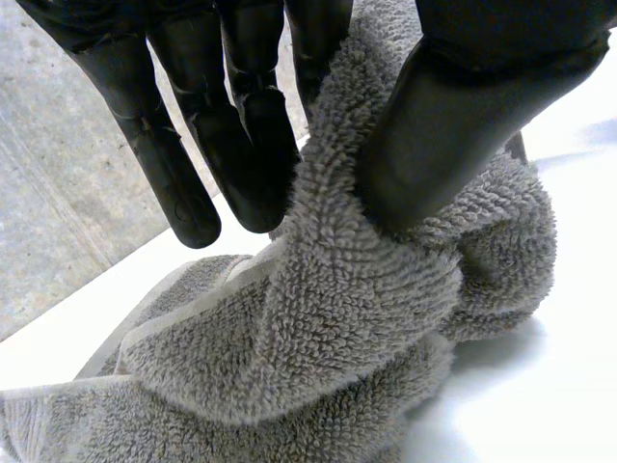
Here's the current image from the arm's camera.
- Compare the spot at (x=84, y=354) with the spot at (x=535, y=412): which one is closer to the camera? Reply in plain English.
- The nearer one is the spot at (x=535, y=412).
- Compare the spot at (x=94, y=318) with the spot at (x=23, y=144): which one is closer to the camera? Reply in plain English.
- The nearer one is the spot at (x=94, y=318).
- What's the z-distance of the spot at (x=23, y=34) from the camera (m)? Reply in plain English.
- Roughly 0.572 m from the viewpoint.
- So how far is the spot at (x=535, y=412) from the spot at (x=31, y=101) (m)? Reply in plain English.
- approx 0.730 m
